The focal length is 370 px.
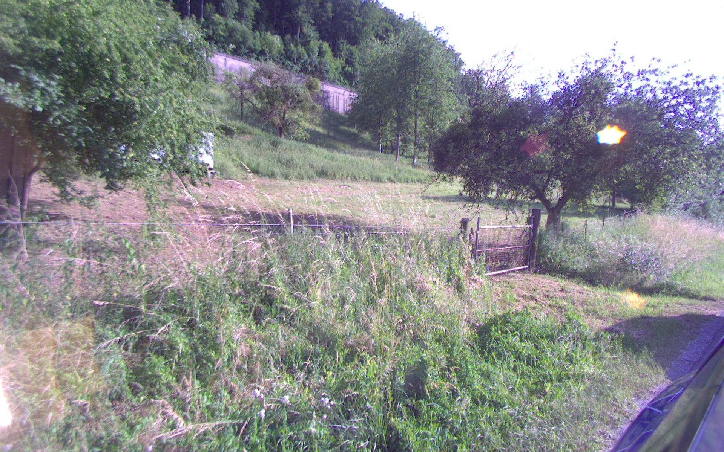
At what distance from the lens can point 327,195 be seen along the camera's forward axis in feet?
75.1

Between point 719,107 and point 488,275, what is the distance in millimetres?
9195

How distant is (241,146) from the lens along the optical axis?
1151 inches

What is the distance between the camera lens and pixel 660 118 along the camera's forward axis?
11.7m

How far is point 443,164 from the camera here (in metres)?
15.1

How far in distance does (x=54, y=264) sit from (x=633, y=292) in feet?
35.6

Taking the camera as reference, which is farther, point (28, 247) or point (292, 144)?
point (292, 144)

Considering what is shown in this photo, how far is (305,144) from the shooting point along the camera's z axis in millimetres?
33783

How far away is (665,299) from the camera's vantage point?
284 inches

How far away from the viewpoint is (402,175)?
35.7m

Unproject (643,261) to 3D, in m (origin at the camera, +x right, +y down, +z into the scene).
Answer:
(7.45, 1.02, 9.76)

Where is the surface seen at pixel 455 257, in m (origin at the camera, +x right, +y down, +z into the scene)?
(1.85, 0.65, 7.07)

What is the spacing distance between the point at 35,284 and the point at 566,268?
11.2 metres

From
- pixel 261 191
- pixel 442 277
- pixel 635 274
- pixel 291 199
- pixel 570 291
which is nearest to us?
pixel 442 277

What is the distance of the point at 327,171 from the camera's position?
99.4ft

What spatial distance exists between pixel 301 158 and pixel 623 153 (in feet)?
76.5

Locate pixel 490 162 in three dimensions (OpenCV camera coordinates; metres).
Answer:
(4.63, -1.98, 12.96)

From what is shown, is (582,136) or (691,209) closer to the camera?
(582,136)

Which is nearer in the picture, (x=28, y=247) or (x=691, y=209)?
(x=28, y=247)

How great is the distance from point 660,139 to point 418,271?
9.65m

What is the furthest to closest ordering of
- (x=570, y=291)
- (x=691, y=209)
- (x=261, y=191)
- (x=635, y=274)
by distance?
(x=691, y=209)
(x=261, y=191)
(x=635, y=274)
(x=570, y=291)

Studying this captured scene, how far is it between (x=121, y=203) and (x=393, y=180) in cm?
2631

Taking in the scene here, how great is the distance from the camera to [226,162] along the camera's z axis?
23.9 metres
